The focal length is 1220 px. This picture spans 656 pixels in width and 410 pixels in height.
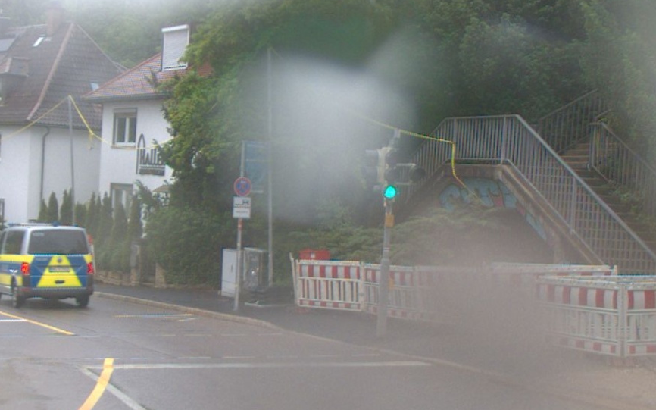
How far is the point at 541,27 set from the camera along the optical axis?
30.1 metres

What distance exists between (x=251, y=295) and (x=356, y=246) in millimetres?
5081

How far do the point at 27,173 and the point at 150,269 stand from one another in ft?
54.1

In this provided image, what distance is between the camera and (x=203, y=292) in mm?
34575

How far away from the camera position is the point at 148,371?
15531 mm

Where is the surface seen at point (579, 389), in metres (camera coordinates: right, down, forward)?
(2.90, 2.04, 14.40)

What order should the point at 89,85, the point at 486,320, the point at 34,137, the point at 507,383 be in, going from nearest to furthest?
the point at 507,383 → the point at 486,320 → the point at 34,137 → the point at 89,85

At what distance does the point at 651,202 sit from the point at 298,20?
979cm

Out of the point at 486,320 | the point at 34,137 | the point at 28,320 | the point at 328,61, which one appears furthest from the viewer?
the point at 34,137

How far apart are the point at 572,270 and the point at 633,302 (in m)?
4.11

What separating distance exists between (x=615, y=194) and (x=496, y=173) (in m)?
2.44

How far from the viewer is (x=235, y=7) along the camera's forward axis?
1176 inches

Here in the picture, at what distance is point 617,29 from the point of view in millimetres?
30383

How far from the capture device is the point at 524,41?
30.0 meters

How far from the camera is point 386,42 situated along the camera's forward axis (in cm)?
3577

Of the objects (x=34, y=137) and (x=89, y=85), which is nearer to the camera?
(x=34, y=137)

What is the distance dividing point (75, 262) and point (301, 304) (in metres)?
5.69

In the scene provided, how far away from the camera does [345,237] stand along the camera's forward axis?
2746 cm

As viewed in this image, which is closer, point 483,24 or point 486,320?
point 486,320

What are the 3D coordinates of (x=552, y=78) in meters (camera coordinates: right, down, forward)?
(5.34, -2.87, 30.04)

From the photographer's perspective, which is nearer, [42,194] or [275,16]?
[275,16]

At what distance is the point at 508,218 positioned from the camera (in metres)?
30.7

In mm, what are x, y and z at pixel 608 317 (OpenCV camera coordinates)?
(4326, 1672, 19386)
